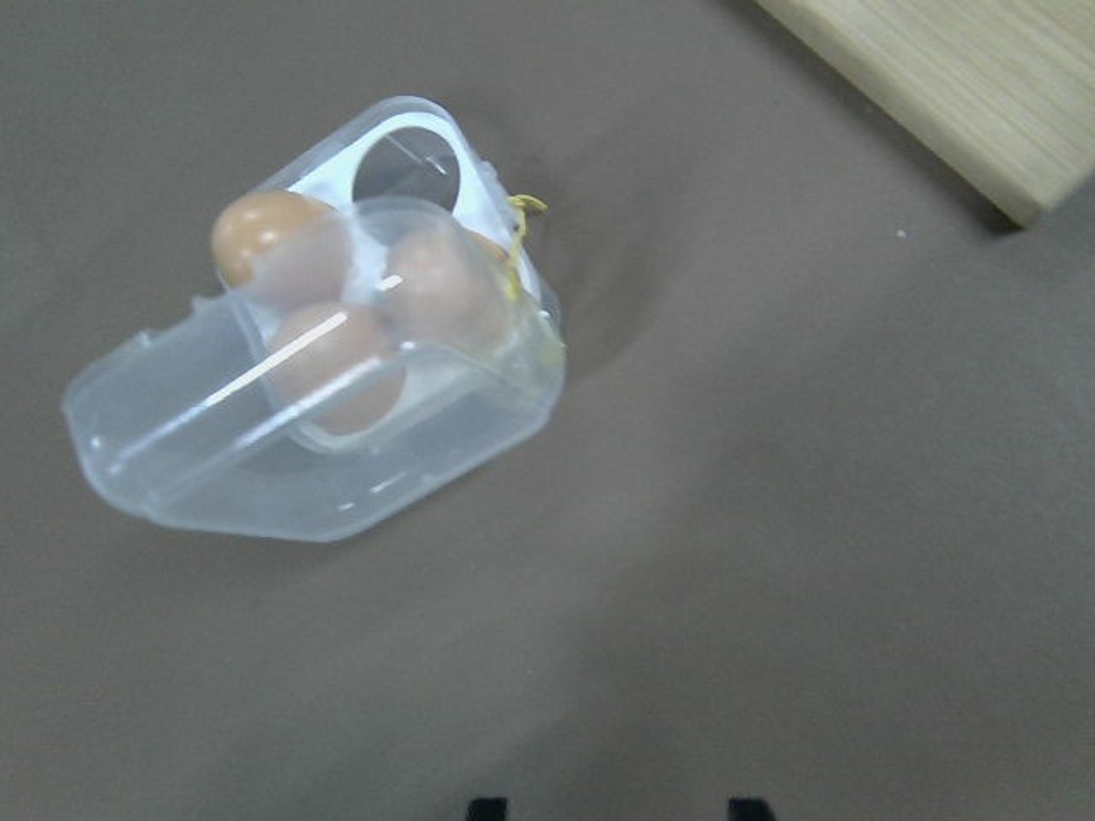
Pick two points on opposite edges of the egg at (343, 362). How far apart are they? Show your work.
Actual size ≈ 3.3 cm
Opposite edges: (279, 394), (387, 342)
Apparent size = √((387 - 279)² + (394 - 342)²) = 120 px
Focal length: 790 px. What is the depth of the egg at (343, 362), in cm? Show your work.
Distance = focal length × actual size / apparent size = 790 × 3.3 / 120 = 21.7 cm
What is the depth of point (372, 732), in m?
0.287
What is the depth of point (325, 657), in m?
0.295
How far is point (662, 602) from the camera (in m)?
0.263
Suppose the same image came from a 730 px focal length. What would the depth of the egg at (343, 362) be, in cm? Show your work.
Distance = focal length × actual size / apparent size = 730 × 3.3 / 120 = 20.1 cm
